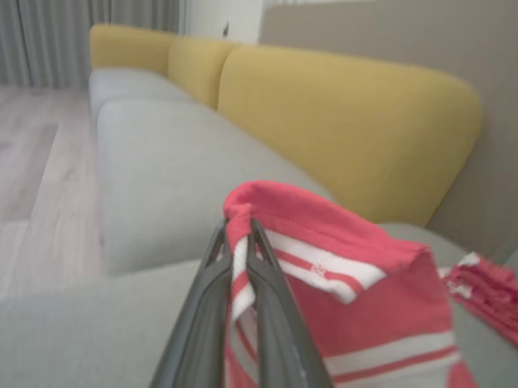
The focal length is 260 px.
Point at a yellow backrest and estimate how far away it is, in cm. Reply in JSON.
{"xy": [370, 122], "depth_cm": 65.3}
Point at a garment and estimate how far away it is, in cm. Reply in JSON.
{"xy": [512, 306], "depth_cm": 33.9}
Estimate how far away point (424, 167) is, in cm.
62.4
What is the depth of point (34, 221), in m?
0.954
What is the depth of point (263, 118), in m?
1.078
